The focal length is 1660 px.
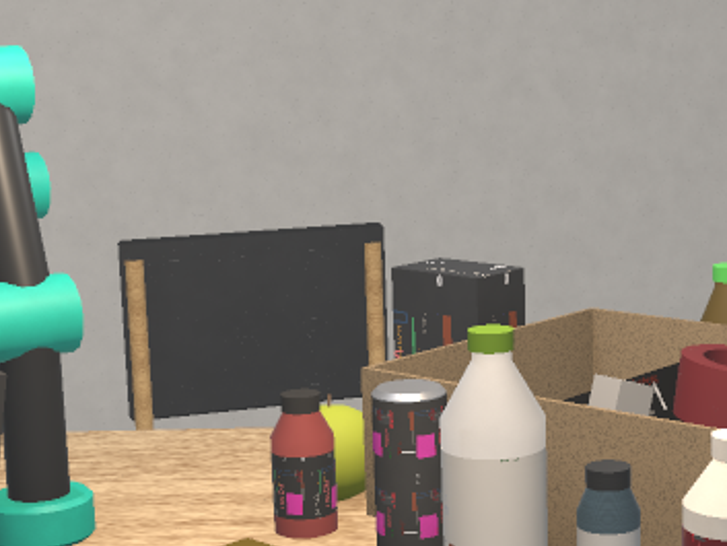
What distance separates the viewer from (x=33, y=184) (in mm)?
1525

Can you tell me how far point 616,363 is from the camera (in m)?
1.496

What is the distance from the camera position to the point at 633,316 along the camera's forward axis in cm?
147.5

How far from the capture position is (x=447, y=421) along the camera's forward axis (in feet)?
3.500

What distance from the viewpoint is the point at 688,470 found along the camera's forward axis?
1.096 meters

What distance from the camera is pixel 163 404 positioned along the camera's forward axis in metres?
2.642

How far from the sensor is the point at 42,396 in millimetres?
1269

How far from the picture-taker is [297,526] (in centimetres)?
127.2
